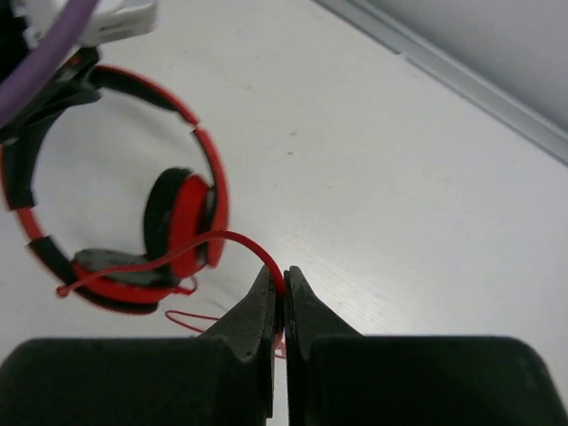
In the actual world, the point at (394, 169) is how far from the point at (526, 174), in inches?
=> 7.6 in.
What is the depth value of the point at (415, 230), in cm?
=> 50.6 cm.
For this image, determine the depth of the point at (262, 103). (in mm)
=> 509 mm.
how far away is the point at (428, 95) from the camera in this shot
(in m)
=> 0.528 m.
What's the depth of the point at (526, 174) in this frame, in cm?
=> 52.7 cm.
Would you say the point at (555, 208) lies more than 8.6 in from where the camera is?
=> Yes.
